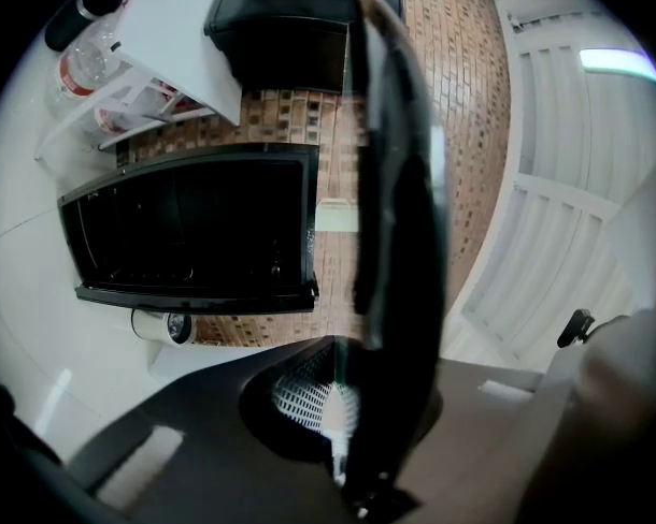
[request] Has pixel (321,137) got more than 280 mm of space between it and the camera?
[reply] yes
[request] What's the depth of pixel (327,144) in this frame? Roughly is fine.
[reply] Depth: 606 mm.
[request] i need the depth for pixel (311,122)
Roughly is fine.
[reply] I'd say 553 mm.
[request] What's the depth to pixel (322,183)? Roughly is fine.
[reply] I'd say 684 mm.
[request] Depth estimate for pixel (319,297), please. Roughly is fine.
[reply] Roughly 994 mm from the viewpoint.
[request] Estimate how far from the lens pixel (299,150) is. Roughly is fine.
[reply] The camera is 294 mm from pixel (299,150).
